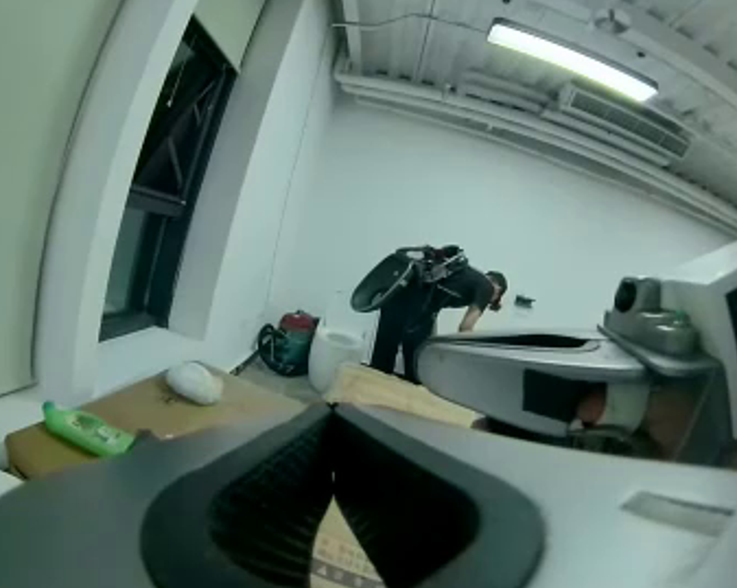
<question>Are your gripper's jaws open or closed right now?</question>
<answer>The tips of the dark jaws are touching or nearly so, so my gripper looks closed.</answer>
<question>From the viewpoint of this shot, is the bottle located at <88, 433> under 0.3 m away? (yes/no)</question>
<answer>No.</answer>
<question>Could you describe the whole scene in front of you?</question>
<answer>I'm looking into a white-walled room with a dark-framed window on the left and a long ceiling light above exposed pipes. A person in dark clothes is bending over in the background, wearing some bulky equipment on their back. Nearer to me are a brown surface with a green bottle and a white rounded item on it, and a grey mechanical device on the right.</answer>
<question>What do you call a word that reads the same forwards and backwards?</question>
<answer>A word that reads the same in both directions is called a palindrome.</answer>
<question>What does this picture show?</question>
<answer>It shows a tilted wide-angle view of a white room where a person in dark clothing bends over behind some grey equipment and a brown surface holding a few items.</answer>
